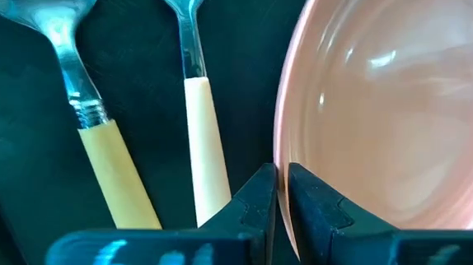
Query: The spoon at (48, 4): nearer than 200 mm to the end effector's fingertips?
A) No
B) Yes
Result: B) Yes
